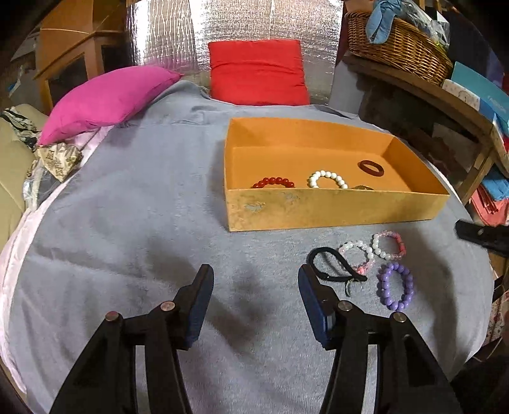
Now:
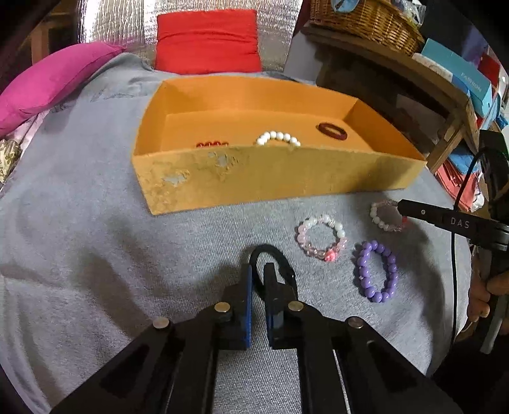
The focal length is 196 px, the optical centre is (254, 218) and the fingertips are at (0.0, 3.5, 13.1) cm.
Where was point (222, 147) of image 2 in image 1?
[290, 189]
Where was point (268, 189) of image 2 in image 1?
[319, 219]
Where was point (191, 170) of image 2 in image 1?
[267, 202]
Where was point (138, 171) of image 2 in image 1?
[228, 200]
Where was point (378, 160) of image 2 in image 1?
[404, 198]
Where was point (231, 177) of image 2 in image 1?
[294, 209]
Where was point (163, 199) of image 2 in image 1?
[242, 220]
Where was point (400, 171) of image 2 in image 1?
[425, 205]
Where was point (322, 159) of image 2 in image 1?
[360, 199]
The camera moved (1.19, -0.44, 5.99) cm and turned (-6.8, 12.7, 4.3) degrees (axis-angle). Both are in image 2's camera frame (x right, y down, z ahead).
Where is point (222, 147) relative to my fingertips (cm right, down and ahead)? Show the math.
In image 1: (290, 189)
Lens distortion: too large to triangulate
Depth ≈ 11.9 cm
Right of the camera ≈ -2.0 cm
Down from the camera ≈ -4.6 cm
Offset = (right, down, depth) - fingertips = (-2.0, -4.6, 11.9) - (0.0, 3.5, 13.1) = (-2.0, -8.1, -1.2) cm
Between the fingers? no
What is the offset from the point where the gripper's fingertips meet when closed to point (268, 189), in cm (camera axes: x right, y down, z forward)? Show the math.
In image 1: (319, 219)
Lens distortion: small
Without the rotation = (319, 219) rotated by (6.8, -12.7, -4.3) degrees = (273, 193)
Parallax in x = 273 - 268 = 5 px, too small to triangulate
Depth ≈ 16.7 cm
Right of the camera = (x - centre x) × depth / focal length = (268 - 254) × 16.7 / 196 = 1.2 cm
Down from the camera = (y - centre y) × depth / focal length = (189 - 218) × 16.7 / 196 = -2.5 cm
Offset = (right, down, depth) - fingertips = (1.2, -2.5, 16.7) - (0.0, 3.5, 13.1) = (1.2, -6.0, 3.6) cm
Between the fingers? no
